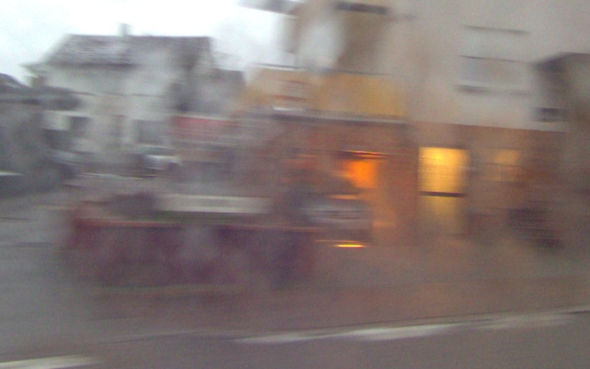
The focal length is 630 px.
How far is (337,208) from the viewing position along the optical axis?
12.4m

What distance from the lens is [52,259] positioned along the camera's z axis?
767 cm

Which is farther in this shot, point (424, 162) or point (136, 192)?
point (424, 162)

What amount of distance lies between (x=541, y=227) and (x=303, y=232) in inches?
292

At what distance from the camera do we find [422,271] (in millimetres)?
9053

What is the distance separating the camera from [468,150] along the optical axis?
581 inches

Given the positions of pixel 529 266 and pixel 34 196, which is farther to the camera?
pixel 34 196

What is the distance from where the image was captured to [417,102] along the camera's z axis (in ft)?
47.5

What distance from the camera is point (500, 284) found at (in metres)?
8.27

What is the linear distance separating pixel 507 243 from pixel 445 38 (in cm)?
474

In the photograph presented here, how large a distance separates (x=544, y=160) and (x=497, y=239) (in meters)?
2.94

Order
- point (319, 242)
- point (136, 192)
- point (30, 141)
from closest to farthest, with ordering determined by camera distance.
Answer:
point (319, 242) → point (136, 192) → point (30, 141)

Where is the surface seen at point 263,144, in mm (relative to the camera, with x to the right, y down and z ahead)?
(-708, -828, 13581)

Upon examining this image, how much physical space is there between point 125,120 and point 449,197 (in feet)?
27.0

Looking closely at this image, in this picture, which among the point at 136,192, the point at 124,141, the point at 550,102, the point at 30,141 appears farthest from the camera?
the point at 30,141

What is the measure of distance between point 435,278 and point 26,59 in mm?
35383

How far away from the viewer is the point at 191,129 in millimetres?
6647

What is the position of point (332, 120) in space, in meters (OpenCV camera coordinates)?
(0.81, -1.36, 13.99)

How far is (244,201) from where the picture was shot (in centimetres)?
697

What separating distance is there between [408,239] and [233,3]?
8.42m

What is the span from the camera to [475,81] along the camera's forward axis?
1480 centimetres

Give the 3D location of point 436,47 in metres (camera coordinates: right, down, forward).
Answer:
(3.19, -3.01, 14.54)
